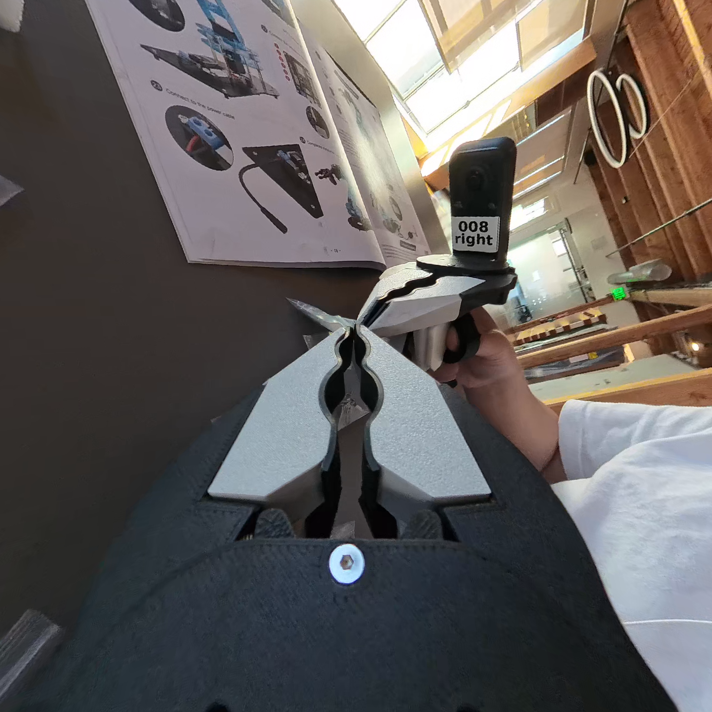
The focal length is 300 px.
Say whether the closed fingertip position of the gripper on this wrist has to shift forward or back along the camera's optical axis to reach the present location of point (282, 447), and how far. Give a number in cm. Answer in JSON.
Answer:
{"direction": "back", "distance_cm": 7.7}

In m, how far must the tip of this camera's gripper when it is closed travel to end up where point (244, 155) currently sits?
0.13

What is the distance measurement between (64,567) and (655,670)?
10.52 inches

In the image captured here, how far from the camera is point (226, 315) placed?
0.475ft

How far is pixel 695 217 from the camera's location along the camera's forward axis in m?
4.18

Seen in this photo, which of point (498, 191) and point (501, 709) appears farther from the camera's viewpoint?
point (498, 191)

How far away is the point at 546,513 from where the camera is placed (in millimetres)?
61

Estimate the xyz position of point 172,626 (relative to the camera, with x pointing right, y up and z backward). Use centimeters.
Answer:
(-2.7, -4.0, -4.4)

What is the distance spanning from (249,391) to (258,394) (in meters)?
0.05

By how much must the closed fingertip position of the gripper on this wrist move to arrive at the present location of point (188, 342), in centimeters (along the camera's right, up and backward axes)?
(-7.0, -0.9, 2.7)

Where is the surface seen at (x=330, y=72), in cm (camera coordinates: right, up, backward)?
(-3.0, 33.7, -35.4)

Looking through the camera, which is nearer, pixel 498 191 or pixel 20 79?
pixel 20 79

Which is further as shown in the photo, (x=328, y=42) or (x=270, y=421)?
(x=328, y=42)

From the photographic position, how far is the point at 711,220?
148.52 inches

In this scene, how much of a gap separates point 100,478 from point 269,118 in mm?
230

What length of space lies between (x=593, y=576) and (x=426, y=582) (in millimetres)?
30

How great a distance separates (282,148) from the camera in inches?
8.17

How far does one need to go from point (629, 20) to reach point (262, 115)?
6443 mm

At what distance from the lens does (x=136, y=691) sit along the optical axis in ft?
0.13

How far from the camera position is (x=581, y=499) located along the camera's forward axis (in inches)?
10.02

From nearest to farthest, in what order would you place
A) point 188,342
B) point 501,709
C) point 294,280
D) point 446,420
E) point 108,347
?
point 501,709, point 446,420, point 108,347, point 188,342, point 294,280

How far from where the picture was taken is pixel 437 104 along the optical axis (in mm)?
4880

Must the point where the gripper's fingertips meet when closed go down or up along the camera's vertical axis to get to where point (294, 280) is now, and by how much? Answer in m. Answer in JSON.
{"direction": "up", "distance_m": 0.034}

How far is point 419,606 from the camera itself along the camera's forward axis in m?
0.04

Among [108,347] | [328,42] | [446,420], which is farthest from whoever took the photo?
[328,42]

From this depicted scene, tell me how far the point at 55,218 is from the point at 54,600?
0.380 ft

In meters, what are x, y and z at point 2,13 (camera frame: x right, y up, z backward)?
(-0.121, 0.117, -0.102)
